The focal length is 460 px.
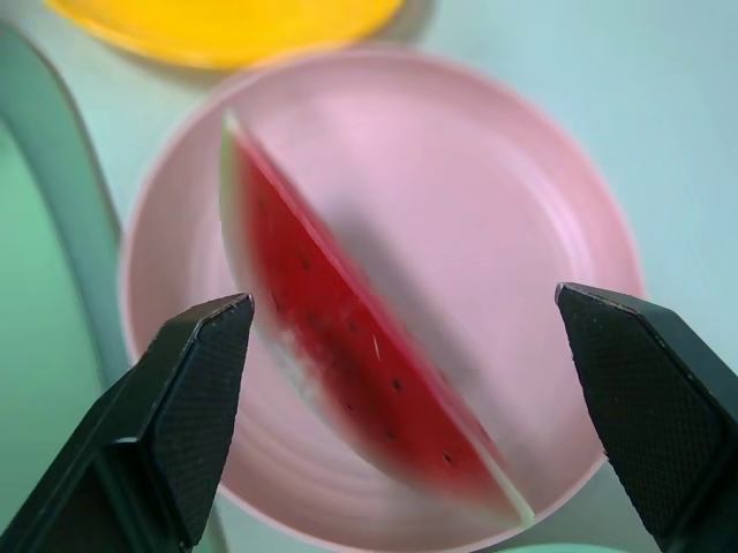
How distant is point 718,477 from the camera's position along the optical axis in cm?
6.0

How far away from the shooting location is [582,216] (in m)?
0.213

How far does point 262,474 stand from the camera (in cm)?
15.3

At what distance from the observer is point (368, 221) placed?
0.203 metres

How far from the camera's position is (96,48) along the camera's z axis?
210mm

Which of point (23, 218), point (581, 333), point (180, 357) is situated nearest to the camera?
point (180, 357)

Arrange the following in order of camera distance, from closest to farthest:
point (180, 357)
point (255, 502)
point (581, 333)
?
point (180, 357)
point (581, 333)
point (255, 502)

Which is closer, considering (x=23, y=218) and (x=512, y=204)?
(x=23, y=218)

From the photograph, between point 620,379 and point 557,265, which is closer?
point 620,379

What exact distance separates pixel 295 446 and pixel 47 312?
10.5 cm

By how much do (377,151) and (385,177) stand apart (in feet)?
0.044

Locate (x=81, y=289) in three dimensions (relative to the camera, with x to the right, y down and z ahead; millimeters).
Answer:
(-107, 5, 171)

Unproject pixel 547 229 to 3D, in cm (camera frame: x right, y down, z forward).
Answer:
(8.7, -2.2, 21.5)

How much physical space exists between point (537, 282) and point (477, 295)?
0.097 feet

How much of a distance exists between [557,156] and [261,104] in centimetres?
13.9

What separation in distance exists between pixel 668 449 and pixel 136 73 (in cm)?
24.0

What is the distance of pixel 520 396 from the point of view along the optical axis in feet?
0.617

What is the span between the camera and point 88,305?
170 mm

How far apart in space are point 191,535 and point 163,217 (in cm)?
13.4

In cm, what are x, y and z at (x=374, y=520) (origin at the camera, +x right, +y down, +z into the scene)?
(0.4, 8.2, 15.3)

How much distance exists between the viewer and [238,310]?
9.2 centimetres

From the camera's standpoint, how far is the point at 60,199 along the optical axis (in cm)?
18.2

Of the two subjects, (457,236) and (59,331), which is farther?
(457,236)
